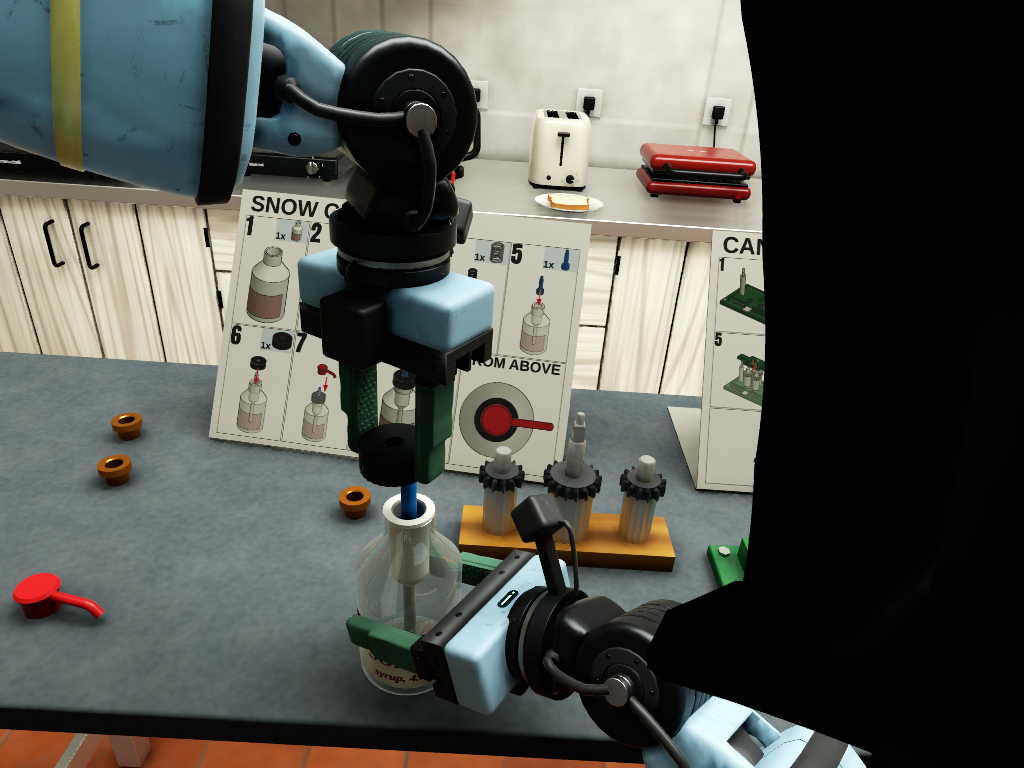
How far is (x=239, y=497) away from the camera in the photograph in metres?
0.72

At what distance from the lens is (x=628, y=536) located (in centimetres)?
66.7

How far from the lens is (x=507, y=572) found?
1.625 feet

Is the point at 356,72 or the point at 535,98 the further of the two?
the point at 535,98

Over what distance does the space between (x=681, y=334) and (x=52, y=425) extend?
4.807ft

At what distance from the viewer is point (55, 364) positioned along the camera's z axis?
0.95 metres

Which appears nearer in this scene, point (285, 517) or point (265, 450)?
point (285, 517)

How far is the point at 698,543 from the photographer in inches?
27.84

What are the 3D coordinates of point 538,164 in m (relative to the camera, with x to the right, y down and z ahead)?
(0.074, -0.616, 1.908)

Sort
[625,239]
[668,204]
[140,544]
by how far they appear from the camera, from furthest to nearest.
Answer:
1. [668,204]
2. [625,239]
3. [140,544]

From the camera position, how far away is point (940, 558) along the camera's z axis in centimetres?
1.7

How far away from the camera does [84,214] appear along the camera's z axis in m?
1.73

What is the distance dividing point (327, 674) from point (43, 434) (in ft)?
1.68

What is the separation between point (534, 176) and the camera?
75.99 inches

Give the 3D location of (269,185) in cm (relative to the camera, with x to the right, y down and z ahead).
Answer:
(-63.5, -52.0, 178.0)

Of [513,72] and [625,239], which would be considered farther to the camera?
[513,72]

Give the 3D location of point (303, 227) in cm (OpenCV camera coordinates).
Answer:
(-24.8, -18.6, 81.0)

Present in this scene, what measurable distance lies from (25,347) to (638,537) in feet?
6.41

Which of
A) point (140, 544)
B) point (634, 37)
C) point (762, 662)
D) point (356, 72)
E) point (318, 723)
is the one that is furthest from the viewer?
point (634, 37)

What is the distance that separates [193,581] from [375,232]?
42.8 cm

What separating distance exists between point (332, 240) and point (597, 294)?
4.876 ft

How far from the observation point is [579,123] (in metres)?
1.86

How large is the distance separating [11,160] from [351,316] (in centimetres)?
180.0
